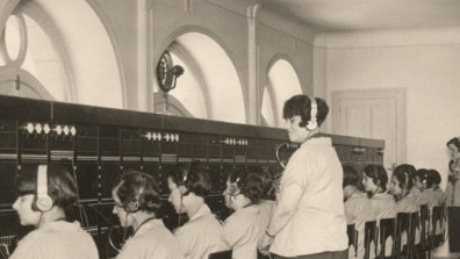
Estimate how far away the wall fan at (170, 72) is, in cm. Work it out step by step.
Edge pixels: (165, 50), (167, 93)
Actual size ≈ 38.5 cm
Apparent size = √((167 − 165)² + (93 − 50)²) = 43 px
Focal length ≈ 860 px
Distance from the camera = focal length × actual size / apparent size = 860 × 38.5 / 43 = 770.0 cm
